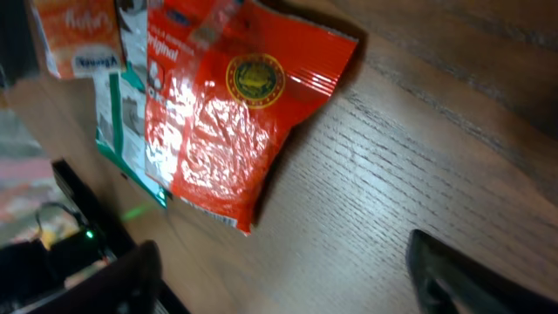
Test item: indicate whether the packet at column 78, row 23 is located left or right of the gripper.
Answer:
left
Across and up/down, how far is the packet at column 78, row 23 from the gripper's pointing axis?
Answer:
14.6 cm left / 7.4 cm up
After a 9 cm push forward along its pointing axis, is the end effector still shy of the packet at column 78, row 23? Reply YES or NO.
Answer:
YES
